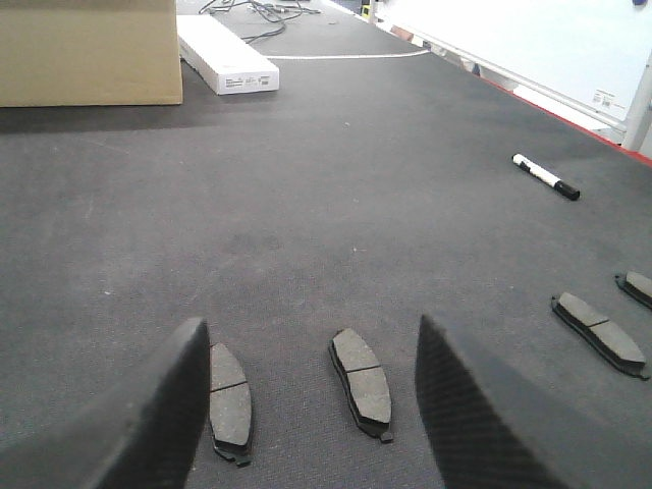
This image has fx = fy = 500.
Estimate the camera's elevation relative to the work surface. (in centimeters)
around 34.4 cm
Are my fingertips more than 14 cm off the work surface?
yes
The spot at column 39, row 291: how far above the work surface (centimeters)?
around 0.0 cm
